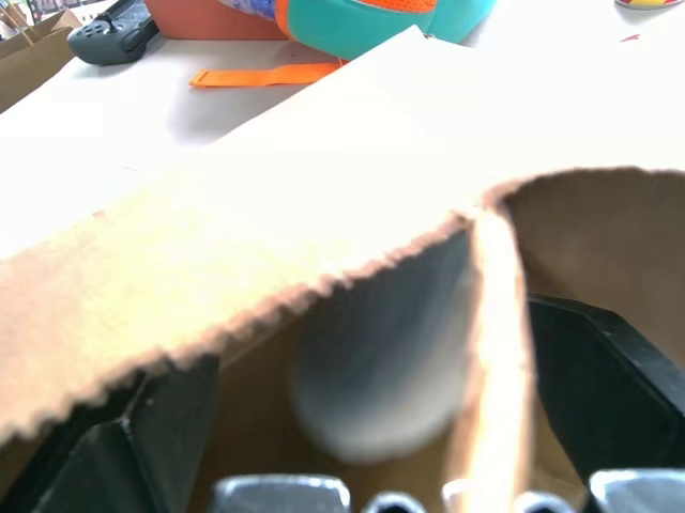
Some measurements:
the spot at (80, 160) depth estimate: 38.0 cm
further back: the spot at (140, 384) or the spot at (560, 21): the spot at (560, 21)
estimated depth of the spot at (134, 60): 47.7 cm
